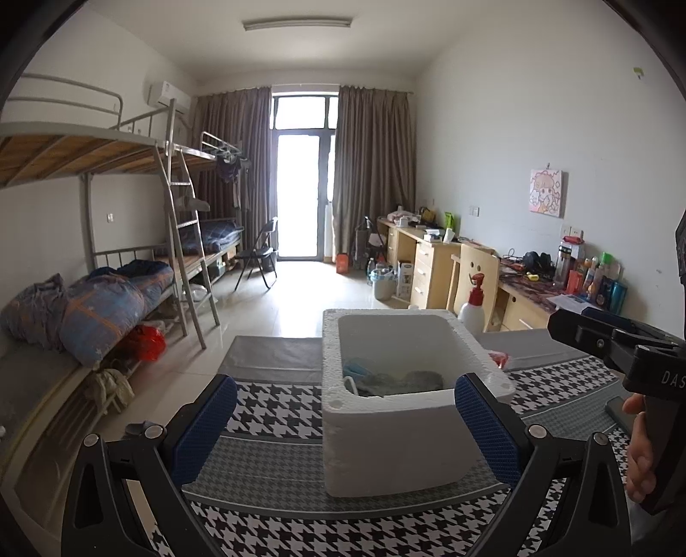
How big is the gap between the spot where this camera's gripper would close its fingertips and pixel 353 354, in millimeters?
209

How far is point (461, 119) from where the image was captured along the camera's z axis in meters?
2.06

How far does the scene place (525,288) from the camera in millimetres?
995

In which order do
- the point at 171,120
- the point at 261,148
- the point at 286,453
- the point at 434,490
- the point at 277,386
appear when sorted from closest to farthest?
the point at 434,490
the point at 286,453
the point at 277,386
the point at 171,120
the point at 261,148

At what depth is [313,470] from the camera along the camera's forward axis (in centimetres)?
27.7

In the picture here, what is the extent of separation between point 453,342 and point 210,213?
3994 mm

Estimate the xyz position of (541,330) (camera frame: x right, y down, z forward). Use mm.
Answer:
(588, 97, 625)

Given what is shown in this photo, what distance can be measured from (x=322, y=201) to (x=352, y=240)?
745mm

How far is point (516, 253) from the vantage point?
160.2 cm

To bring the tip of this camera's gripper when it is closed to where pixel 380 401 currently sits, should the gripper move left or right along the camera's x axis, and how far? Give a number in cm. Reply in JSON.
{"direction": "right", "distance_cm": 2.8}

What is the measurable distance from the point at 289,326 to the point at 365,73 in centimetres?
374.1

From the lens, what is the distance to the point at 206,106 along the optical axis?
2.77 metres

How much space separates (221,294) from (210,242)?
62.3 centimetres

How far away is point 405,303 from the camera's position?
8.707ft

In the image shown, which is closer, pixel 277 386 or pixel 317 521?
pixel 317 521

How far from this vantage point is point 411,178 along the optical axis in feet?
11.55

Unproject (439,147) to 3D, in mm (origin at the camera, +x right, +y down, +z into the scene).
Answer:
(1139, -1828, 2665)

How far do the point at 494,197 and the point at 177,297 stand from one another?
264.0 cm

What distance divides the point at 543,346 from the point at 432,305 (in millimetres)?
1483

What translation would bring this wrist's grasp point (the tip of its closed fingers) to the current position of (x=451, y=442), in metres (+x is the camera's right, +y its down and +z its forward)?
(0.100, 0.100, 0.075)

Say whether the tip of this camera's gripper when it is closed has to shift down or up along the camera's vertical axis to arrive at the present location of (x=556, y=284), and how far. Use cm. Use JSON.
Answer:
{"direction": "up", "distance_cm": 11.0}

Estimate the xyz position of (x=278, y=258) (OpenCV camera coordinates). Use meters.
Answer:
(-1.025, -0.617, 3.964)

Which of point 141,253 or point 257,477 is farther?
point 141,253

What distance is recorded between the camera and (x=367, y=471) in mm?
213

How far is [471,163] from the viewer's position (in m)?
2.06

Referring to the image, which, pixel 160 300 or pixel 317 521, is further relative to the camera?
pixel 160 300

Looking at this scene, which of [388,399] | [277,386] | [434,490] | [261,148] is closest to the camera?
[388,399]
